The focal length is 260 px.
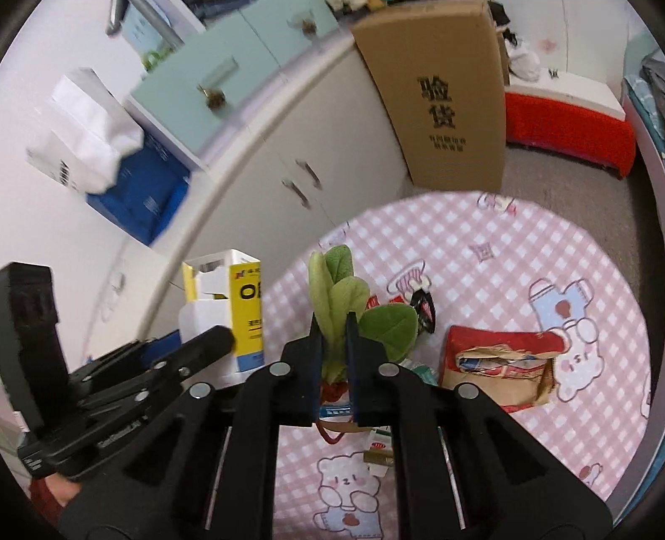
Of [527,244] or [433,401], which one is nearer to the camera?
[433,401]

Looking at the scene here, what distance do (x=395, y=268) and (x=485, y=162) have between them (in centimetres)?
87.2

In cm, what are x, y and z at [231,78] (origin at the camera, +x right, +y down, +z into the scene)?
(-26.2, -48.3, 48.6)

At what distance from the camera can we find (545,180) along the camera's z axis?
2.870ft

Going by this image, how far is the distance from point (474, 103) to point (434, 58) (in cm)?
20.6

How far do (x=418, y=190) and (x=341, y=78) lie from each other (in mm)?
704

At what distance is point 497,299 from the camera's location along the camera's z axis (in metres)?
0.232

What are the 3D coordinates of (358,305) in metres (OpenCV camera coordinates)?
(0.011, 0.015, 0.112)

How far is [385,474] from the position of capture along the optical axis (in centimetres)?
20.4

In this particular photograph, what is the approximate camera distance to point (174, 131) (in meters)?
0.442

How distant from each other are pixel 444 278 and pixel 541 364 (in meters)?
0.147

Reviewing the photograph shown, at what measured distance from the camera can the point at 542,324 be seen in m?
0.196

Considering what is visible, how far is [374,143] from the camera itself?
2.926ft

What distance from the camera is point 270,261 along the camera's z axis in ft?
2.197

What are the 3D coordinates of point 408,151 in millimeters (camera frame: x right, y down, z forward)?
(333, -513, 1011)

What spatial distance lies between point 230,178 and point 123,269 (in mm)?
478

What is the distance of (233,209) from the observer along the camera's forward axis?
53.4cm

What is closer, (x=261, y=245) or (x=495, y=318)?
(x=495, y=318)

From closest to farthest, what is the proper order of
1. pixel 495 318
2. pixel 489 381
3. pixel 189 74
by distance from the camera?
pixel 489 381, pixel 495 318, pixel 189 74

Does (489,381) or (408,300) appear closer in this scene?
(489,381)

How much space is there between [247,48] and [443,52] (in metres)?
0.560

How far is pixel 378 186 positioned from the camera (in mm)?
996

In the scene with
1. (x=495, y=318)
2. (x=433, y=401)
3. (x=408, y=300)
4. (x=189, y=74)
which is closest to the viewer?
(x=433, y=401)
